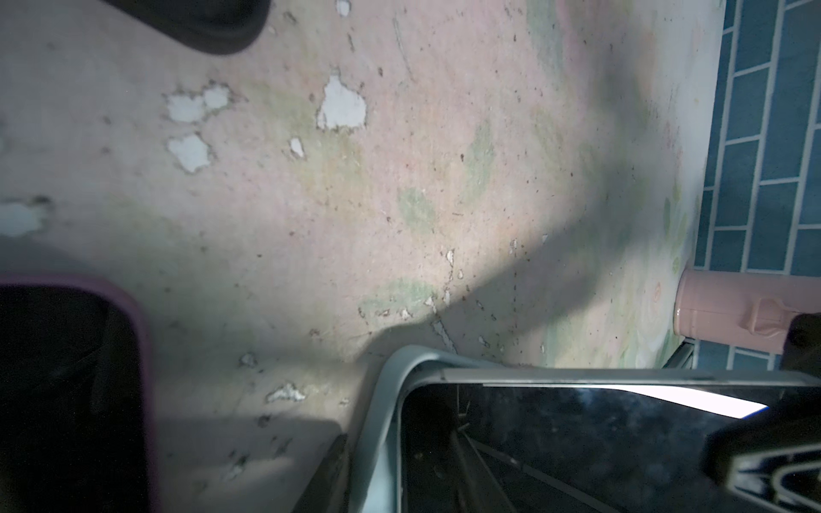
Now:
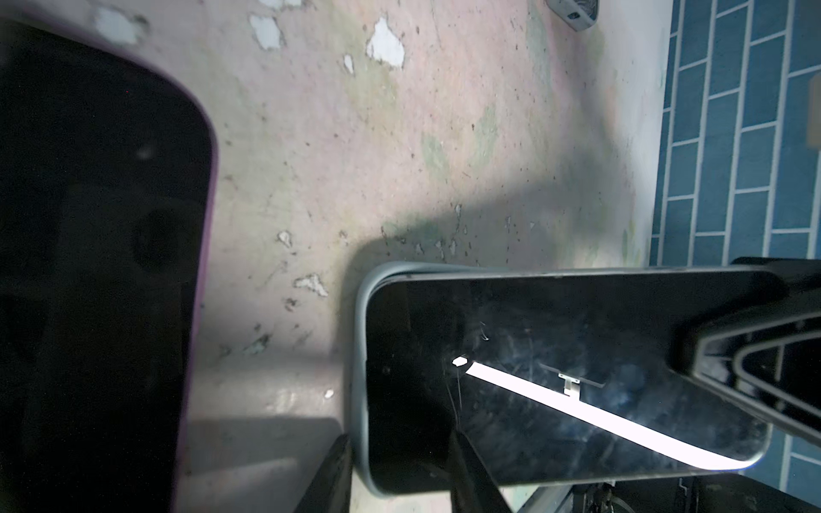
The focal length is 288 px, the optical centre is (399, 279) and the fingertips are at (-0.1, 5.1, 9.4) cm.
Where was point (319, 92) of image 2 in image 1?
[265, 194]
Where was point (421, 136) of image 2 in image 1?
[397, 193]
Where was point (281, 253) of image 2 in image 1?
[246, 376]
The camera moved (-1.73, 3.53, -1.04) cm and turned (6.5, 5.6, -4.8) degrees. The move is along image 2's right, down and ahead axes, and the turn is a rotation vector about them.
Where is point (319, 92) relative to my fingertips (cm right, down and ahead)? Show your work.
Match in image 1: (265, 194)
Lens distortion: small
Corrected for the turn = (265, 194) rotated by (-6.5, -5.6, 4.8) degrees = (240, 213)
Disparity in y = 213 - 92 = 121 px
Pixels from centre = 213 - 279 = -66 px
Depth = (focal length * move down - pixels from centre * move ahead) / disparity = (288 * 3.53 - (-66) * (-1.04)) / 121 = (1016.64 - 68.64) / 121 = 948 / 121 = 7.8 cm
Right of the camera ≈ -2.2 cm
Down from the camera ≈ -4.8 cm
From the fingertips = (right, down, depth) - fingertips = (-2.2, -4.8, 7.8) - (-0.1, 5.1, 9.4) = (-2.1, -9.9, -1.6) cm
Between the fingers? no
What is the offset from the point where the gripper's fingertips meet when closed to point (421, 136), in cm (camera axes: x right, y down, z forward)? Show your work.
Match in image 1: (397, 193)
Lens distortion: small
Corrected for the turn = (397, 193) rotated by (-6.5, -5.6, 4.8) degrees = (375, 226)
Disparity in y = 226 - 136 = 90 px
Pixels from centre = 226 - 279 = -53 px
Depth = (focal length * move down - pixels from centre * move ahead) / disparity = (288 * 3.53 - (-53) * (-1.04)) / 90 = (1016.64 - 55.12) / 90 = 961.52 / 90 = 10.7 cm
Right of the camera ≈ 0.8 cm
Down from the camera ≈ -5.0 cm
From the fingertips = (right, down, depth) - fingertips = (0.8, -5.0, 10.7) - (-0.1, 5.1, 9.4) = (0.9, -10.1, 1.3) cm
Between the fingers? no
